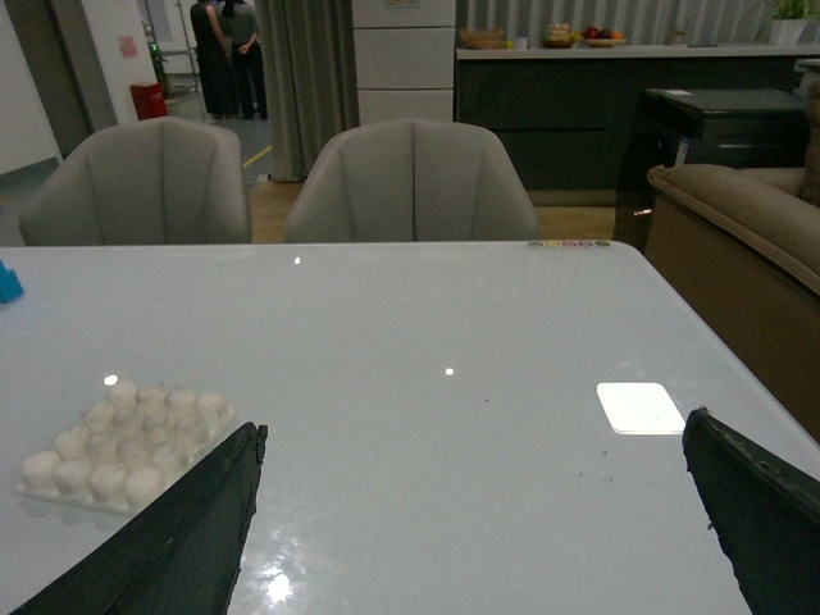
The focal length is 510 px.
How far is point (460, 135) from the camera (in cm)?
100.7
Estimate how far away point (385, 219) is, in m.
1.014
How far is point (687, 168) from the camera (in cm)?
152.9
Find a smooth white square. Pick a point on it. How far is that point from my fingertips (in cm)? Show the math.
Where the fingertips would meet: at (450, 428), depth ~ 10.0 cm
Smooth white square: at (642, 409), depth ~ 50.5 cm
Ahead = object depth - fingertip depth = 50.5 - 10.0 = 40.5 cm
Right of the fingertips ~ 22.3 cm
Down from the fingertips ~ 7.3 cm
Total distance = sqrt(ahead**2 + right**2 + down**2) = sqrt(40.5**2 + 22.3**2 + 7.3**2) = 46.8 cm
